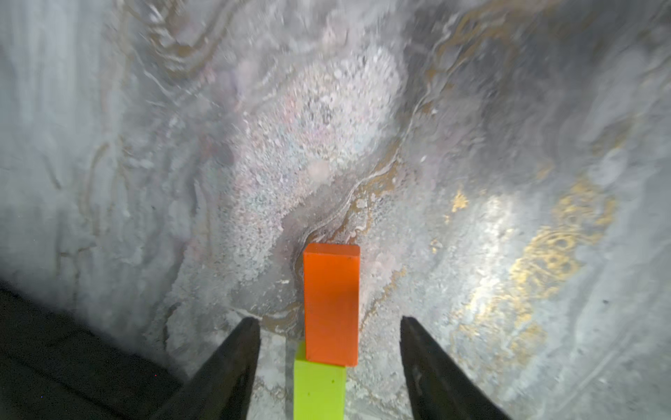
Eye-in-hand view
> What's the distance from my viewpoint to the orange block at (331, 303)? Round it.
Approximately 12 cm.
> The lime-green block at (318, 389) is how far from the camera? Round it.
Approximately 14 cm.
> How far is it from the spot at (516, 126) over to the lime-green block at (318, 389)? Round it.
Approximately 17 cm.
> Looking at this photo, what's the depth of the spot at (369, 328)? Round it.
Approximately 14 cm.
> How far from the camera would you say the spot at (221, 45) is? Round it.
Approximately 12 cm.
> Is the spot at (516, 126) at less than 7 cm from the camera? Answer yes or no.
No.
